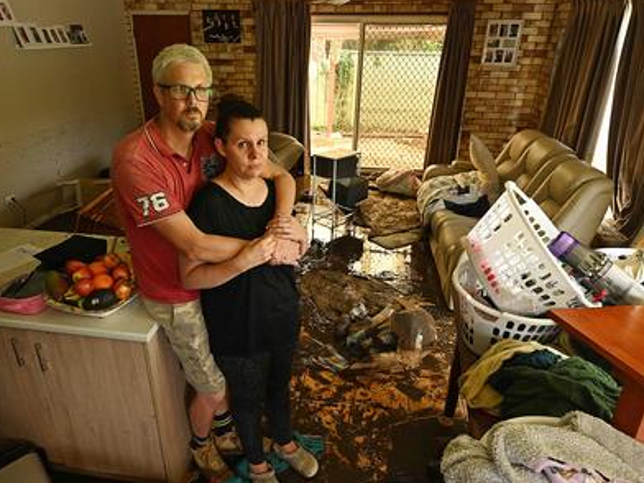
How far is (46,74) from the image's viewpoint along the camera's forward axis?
404 centimetres

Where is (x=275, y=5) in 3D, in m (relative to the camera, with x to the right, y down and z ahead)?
(-0.54, -2.64, 4.95)

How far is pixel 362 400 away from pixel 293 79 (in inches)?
160

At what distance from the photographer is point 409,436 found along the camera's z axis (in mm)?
1991

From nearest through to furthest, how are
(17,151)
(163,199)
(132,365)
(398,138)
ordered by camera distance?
(163,199), (132,365), (17,151), (398,138)

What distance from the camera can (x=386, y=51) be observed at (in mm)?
5290

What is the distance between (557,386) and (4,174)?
166 inches

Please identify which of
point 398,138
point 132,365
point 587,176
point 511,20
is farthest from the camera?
point 398,138

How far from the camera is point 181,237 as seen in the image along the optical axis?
1.14 metres

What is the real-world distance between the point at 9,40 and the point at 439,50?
4.30 m

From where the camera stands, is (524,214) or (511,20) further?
(511,20)

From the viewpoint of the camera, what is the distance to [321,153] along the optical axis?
3.69 meters

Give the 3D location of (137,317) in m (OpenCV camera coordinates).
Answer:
(-0.58, 0.24, 1.35)

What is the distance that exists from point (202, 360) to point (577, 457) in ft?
3.40

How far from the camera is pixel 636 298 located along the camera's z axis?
150 cm

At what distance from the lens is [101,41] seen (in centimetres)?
484

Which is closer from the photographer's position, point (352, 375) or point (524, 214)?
point (524, 214)

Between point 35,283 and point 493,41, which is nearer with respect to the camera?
point 35,283

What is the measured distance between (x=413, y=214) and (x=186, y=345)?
3532 millimetres

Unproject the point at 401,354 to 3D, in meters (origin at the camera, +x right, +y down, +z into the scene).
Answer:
(0.44, 0.63, 2.52)

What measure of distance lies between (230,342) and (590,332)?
958mm

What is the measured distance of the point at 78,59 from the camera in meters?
4.48

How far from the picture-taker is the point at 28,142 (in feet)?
12.7
